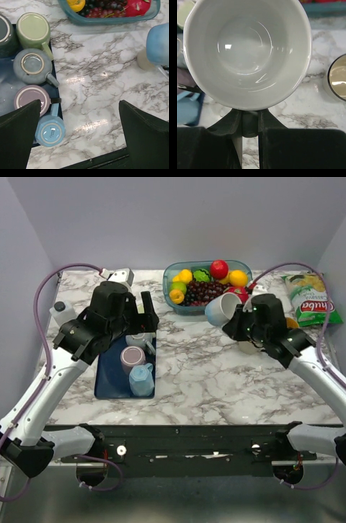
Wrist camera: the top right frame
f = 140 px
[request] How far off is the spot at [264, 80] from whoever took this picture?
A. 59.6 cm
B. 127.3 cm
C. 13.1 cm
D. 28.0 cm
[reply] C
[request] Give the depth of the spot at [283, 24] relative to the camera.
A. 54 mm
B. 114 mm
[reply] B
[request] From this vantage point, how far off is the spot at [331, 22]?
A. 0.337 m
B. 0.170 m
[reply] A
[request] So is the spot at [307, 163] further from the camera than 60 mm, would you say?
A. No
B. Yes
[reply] A
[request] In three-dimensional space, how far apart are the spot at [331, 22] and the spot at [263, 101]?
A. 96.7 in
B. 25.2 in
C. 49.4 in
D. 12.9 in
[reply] D
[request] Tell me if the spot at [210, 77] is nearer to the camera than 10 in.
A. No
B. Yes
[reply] B
